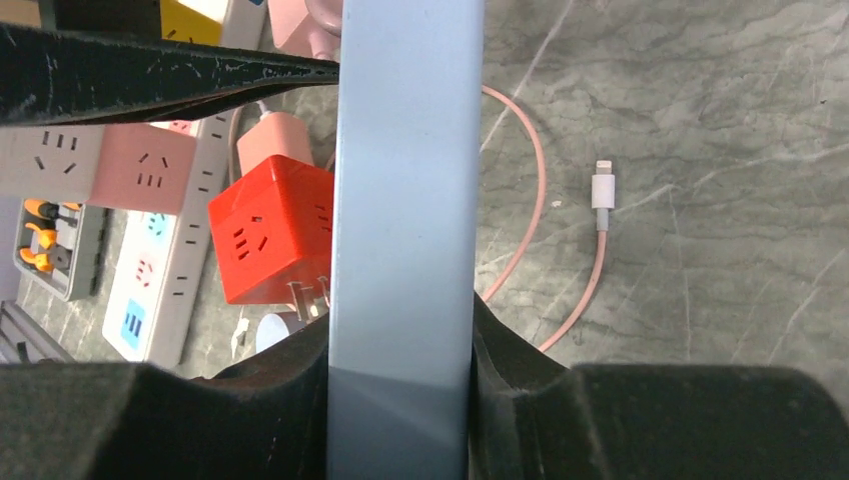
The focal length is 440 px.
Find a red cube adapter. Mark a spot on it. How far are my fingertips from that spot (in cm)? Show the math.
Where the fingertips would meet: at (415, 292), depth: about 14.9 cm
Red cube adapter: at (272, 210), depth: about 21.2 cm
Ahead = object depth - fingertip depth = 21.2 - 14.9 = 6.3 cm
Right of the fingertips: about -7.2 cm
Down from the fingertips: about -3.2 cm
Straight-line distance = sqrt(ahead^2 + right^2 + down^2) = sqrt(6.3^2 + (-7.2)^2 + (-3.2)^2) = 10.1 cm
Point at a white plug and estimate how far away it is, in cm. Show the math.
Position in the image: (603, 179)
Edges: (603, 160), (603, 230)
Apparent size = 230 - 160 = 70 px
Physical size: about 3.0 cm
Distance from the camera = focal length * physical size / apparent size = 440 * 3.0 / 70 = 18.9 cm
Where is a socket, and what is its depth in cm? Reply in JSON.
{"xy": [51, 154], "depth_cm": 24.2}
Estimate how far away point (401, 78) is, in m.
0.075
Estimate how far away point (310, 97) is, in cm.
29.6
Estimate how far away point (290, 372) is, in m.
0.074
